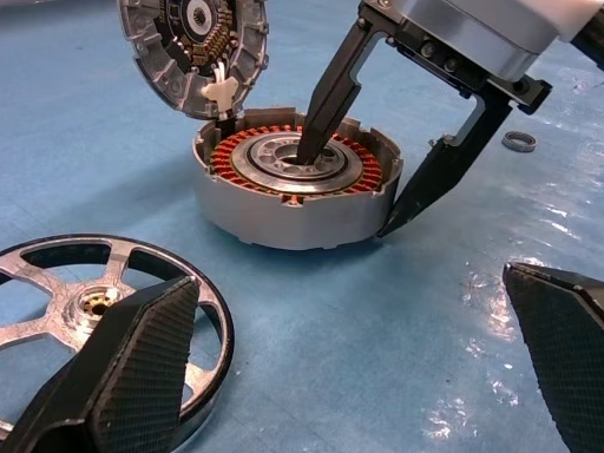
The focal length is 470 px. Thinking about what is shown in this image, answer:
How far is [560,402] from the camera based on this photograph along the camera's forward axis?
0.082 meters

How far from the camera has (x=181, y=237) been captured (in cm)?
20.3

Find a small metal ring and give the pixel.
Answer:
(519,140)

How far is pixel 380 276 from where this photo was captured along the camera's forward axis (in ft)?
0.642

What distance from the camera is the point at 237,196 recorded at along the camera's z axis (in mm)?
182

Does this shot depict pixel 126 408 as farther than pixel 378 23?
No

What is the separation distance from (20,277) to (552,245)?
9.01 inches

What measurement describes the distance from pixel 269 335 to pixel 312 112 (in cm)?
9.7

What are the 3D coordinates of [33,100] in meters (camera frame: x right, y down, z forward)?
(-0.173, -0.081, 0.298)

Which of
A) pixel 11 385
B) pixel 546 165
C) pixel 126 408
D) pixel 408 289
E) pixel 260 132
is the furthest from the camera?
pixel 546 165

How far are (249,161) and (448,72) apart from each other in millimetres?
92

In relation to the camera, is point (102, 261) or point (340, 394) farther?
point (102, 261)

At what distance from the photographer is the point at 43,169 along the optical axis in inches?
9.30

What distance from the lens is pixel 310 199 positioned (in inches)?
6.98

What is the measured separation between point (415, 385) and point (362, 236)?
0.214ft

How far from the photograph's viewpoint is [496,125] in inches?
7.16

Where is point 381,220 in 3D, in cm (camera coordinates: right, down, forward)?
(3.4, -0.2, 19.9)

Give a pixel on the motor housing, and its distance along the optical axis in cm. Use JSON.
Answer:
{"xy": [296, 189], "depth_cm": 19.3}

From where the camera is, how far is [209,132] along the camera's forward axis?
0.224 metres
